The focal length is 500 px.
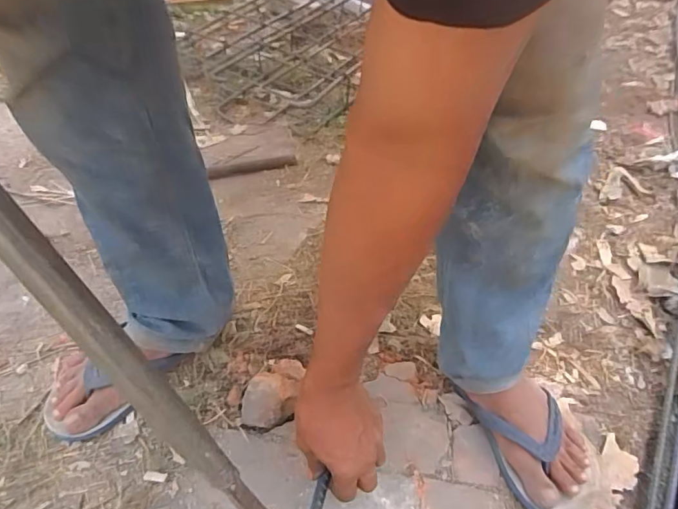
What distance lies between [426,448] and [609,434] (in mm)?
249

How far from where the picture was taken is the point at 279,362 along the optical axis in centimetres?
65.6

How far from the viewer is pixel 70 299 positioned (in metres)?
0.304

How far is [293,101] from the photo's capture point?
47.98 inches

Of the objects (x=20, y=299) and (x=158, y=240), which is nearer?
(x=158, y=240)

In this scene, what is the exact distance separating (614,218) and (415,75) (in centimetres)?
94.3

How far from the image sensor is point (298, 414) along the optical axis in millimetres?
464

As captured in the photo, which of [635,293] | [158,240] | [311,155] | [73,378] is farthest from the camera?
[311,155]

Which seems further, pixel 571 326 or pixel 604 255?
pixel 604 255

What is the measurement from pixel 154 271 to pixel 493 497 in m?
0.475

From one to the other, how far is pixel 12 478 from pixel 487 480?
0.537 m

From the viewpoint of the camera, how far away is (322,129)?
1120mm

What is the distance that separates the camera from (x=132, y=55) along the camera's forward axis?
446 millimetres

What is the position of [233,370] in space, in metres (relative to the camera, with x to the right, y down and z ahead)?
(-0.140, 0.157, 0.646)

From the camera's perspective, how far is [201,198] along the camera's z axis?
57.1cm

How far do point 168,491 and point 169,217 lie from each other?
0.296 m

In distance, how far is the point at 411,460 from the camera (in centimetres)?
56.4

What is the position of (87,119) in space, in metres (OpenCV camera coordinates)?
(-0.213, -0.110, 0.447)

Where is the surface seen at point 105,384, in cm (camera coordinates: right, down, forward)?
(-28.0, 15.9, 58.6)

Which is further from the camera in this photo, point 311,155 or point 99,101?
point 311,155

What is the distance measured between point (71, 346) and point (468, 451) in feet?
1.774

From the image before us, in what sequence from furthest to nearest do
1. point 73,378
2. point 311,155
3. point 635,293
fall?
point 311,155 → point 635,293 → point 73,378

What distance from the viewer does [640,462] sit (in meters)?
0.586
